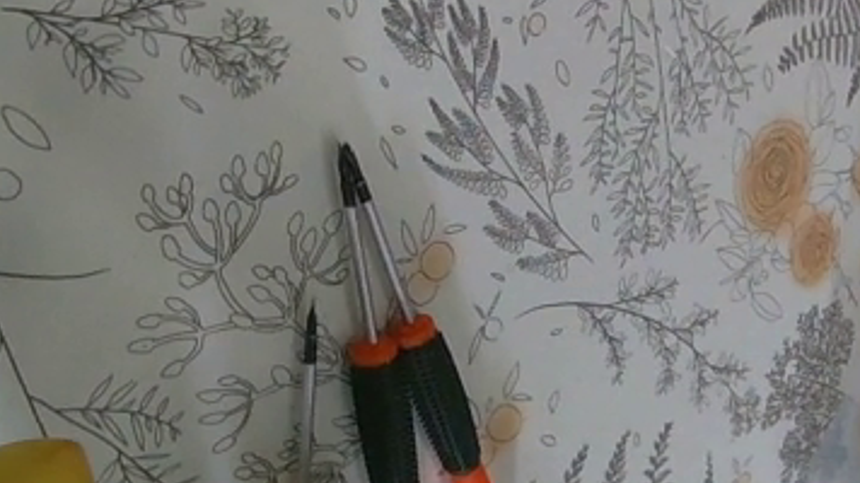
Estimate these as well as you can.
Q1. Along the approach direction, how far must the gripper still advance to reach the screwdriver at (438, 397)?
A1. Roughly 115mm.

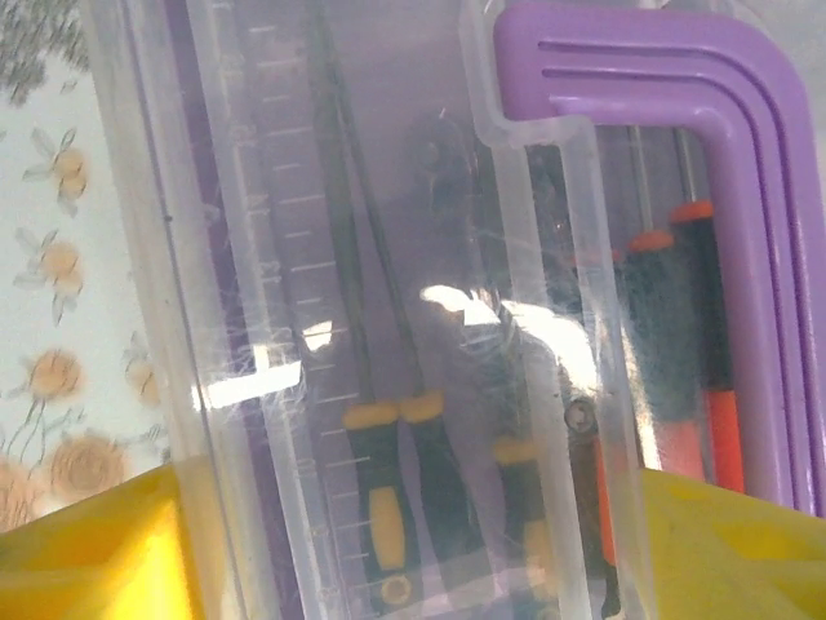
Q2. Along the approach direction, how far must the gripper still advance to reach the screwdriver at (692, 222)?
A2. Roughly 69mm.

